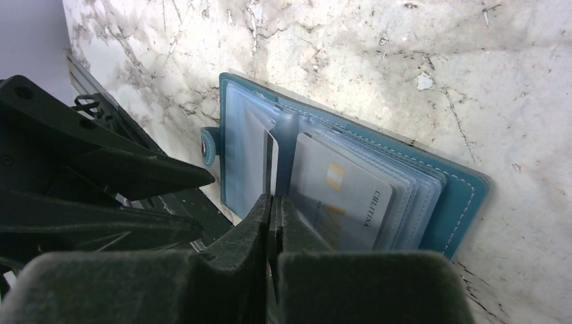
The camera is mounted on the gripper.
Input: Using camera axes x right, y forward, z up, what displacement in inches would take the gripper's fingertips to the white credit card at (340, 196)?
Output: (1.2, -0.9, 0.2)
